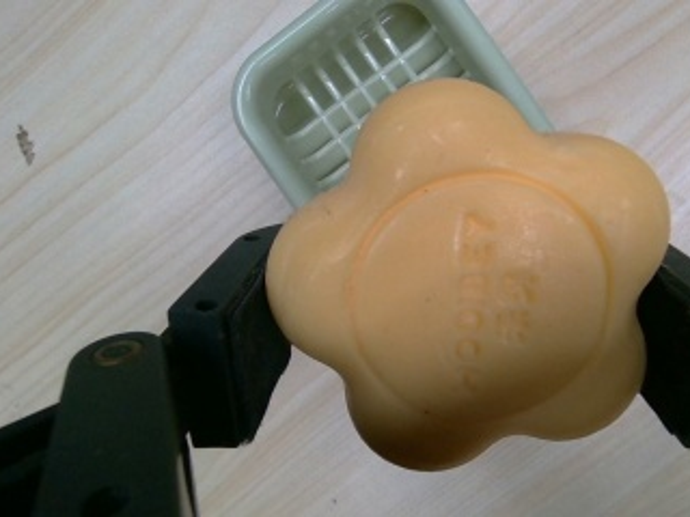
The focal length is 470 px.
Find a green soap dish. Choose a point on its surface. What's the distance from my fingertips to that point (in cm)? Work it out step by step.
Where the fingertips would meet: pixel (458, 267), depth ≈ 11.2 cm
Green soap dish: pixel (361, 48), depth ≈ 16.7 cm
Forward = object depth - fingertip depth = 16.7 - 11.2 = 5.5 cm
Right of the fingertips ≈ -3.0 cm
Down from the fingertips ≈ -7.8 cm
Total distance = √(forward² + right² + down²) = √(5.5² + (-3.0)² + (-7.8)²) = 10.0 cm
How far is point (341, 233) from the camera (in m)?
0.073
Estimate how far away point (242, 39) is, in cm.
18.4
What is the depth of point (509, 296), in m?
0.069
